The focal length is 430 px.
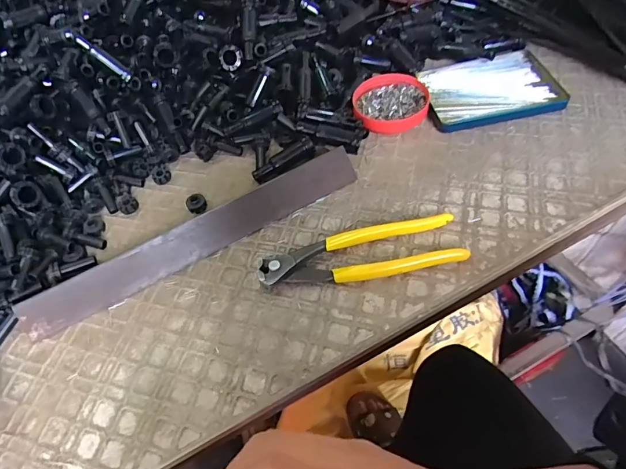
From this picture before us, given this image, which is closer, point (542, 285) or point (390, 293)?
point (390, 293)

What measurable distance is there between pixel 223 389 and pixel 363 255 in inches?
6.13

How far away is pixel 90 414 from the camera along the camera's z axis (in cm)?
30.9

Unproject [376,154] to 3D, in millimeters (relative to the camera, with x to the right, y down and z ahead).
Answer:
(63, -81, 444)

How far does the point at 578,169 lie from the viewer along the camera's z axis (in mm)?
410

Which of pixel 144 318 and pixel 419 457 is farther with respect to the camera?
pixel 419 457

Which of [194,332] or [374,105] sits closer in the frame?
[194,332]

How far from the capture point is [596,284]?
108.6cm

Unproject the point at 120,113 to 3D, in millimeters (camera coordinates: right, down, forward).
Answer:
(-205, -128, 448)

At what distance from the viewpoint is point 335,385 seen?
3.158ft

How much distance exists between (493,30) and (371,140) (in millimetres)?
225

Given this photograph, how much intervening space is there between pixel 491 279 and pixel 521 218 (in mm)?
68

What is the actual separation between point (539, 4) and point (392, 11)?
0.176 m

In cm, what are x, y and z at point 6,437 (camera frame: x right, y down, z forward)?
(-22.5, 14.9, 30.5)

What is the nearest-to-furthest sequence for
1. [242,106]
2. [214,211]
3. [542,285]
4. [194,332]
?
[194,332] < [214,211] < [242,106] < [542,285]

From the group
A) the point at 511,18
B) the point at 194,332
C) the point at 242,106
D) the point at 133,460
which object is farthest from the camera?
the point at 511,18

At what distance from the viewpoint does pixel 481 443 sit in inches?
20.36

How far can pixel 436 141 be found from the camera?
1.479 ft

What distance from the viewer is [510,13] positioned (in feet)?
1.750

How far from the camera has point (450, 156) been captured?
436 millimetres

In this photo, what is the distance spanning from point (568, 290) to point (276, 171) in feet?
3.344

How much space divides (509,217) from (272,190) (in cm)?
20.7

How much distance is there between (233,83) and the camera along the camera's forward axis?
0.469m
